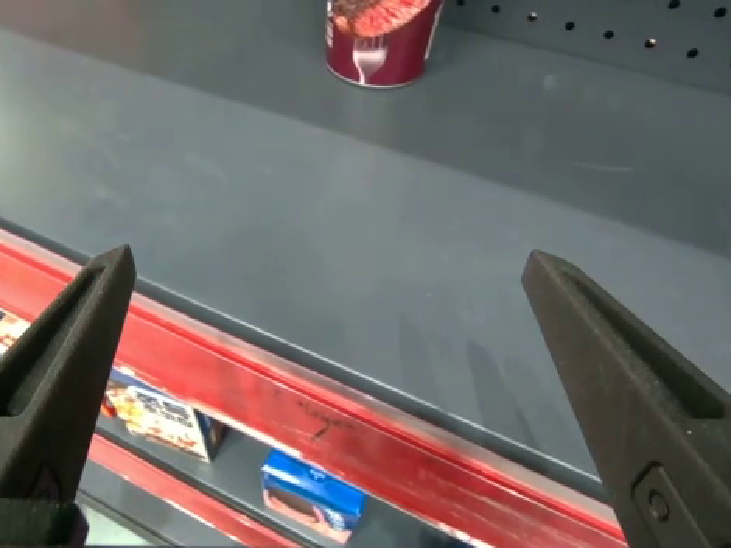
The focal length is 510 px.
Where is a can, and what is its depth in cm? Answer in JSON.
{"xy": [380, 30], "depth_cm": 31.4}
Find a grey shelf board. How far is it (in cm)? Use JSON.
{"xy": [332, 210], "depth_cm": 27.6}
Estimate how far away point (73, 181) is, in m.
0.282
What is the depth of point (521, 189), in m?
0.290
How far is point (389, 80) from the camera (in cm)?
33.6
